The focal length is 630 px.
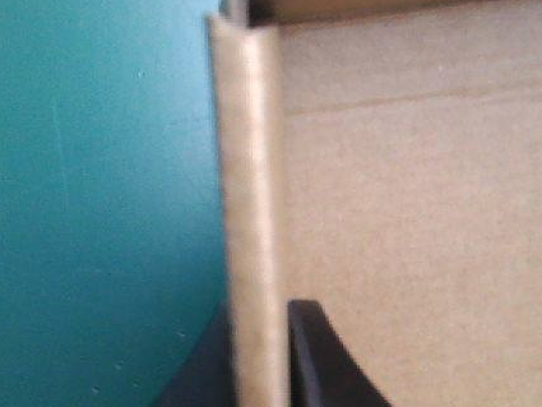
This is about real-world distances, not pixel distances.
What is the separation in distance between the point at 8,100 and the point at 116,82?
4.9 cm

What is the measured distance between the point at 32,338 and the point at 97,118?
10.2 cm

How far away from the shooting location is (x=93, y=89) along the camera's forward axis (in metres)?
0.290

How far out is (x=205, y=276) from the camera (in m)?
0.285

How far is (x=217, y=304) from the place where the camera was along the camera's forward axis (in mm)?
284

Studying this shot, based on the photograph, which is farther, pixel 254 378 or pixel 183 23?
pixel 183 23

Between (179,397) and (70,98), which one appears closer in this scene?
(179,397)

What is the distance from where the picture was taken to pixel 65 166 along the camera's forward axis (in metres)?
0.286

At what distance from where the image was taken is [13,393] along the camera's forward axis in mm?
277

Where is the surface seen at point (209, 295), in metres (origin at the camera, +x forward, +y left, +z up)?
(0.284, 0.027, -0.041)

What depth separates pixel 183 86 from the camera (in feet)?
0.959

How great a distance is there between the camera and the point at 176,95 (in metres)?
0.292

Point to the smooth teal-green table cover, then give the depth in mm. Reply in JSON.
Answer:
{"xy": [33, 186], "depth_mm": 285}

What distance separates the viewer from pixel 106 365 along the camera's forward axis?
0.280 metres

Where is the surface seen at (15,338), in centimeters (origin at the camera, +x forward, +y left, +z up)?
(27.9, 11.1, -5.9)

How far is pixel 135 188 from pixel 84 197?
0.075 feet

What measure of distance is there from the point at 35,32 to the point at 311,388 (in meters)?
0.257

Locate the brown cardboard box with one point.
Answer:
(478, 263)
